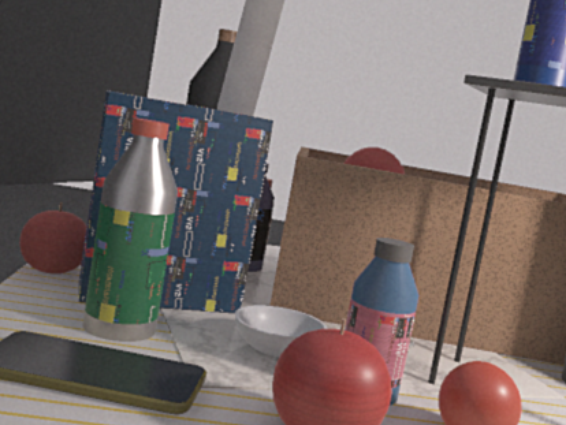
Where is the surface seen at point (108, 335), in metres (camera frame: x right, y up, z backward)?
(-0.146, -0.103, -0.571)

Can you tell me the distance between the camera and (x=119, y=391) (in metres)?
0.458

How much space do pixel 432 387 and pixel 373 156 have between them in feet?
1.085

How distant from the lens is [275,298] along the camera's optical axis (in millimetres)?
724

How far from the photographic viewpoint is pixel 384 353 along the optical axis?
521 millimetres

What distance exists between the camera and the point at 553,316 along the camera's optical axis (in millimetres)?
712

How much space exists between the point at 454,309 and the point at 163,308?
0.304m

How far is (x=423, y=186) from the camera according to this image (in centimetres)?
70.0

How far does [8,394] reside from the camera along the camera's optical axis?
0.449 meters

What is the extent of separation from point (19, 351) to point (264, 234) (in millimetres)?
436

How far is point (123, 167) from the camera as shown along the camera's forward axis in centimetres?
56.3

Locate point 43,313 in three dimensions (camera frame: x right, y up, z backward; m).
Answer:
(-0.214, -0.090, -0.607)

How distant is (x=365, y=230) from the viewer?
70.9 cm

